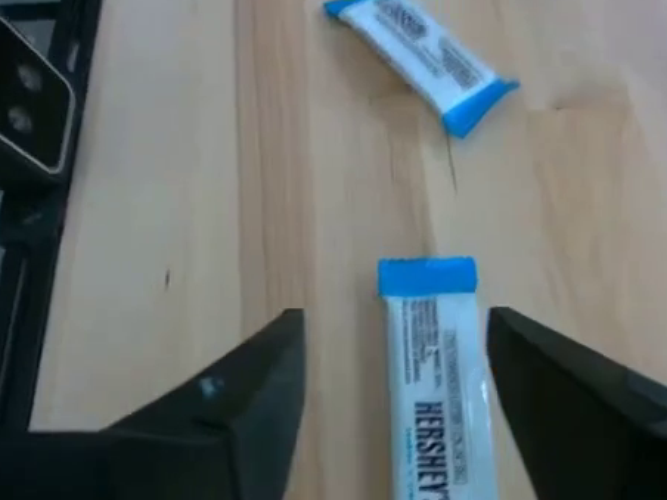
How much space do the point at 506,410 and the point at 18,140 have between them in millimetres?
172

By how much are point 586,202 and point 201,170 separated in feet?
0.490

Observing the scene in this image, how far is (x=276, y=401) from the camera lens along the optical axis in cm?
7.7

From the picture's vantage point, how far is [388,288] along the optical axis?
0.161 metres

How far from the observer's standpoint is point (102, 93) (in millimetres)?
212

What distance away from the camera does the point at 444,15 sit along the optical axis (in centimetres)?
21.6

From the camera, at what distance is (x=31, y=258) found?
18.2 centimetres

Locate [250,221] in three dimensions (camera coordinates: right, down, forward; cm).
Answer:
(-3.1, -1.1, 18.3)

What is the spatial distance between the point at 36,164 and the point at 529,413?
0.175 meters

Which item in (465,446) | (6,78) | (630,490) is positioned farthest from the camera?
(6,78)

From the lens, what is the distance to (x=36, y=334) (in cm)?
17.1

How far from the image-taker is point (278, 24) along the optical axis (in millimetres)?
220

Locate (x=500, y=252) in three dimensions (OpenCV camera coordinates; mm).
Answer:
(61, 1, 171)

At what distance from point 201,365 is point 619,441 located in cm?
13.3

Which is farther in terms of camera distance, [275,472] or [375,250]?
[375,250]

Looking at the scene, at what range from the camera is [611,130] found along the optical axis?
7.35 inches

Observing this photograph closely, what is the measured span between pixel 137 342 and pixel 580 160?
0.178 m

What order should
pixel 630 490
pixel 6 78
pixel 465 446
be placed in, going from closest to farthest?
pixel 630 490
pixel 465 446
pixel 6 78

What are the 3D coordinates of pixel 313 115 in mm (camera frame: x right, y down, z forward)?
(-8, -55, 200)

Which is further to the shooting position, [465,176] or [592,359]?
[465,176]

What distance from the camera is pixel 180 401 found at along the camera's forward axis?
64mm

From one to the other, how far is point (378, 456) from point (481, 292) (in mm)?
65

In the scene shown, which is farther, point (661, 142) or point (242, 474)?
point (661, 142)
